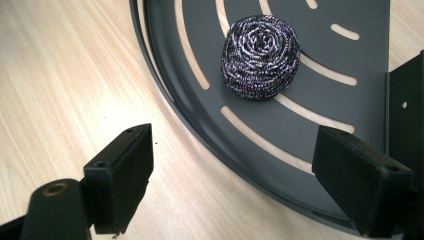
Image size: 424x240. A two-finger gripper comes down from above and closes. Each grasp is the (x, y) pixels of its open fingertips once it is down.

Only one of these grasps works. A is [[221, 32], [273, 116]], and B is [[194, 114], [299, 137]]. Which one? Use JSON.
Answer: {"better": "A", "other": "misses"}

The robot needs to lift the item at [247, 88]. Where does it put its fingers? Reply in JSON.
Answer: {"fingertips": [[211, 58], [307, 73]]}

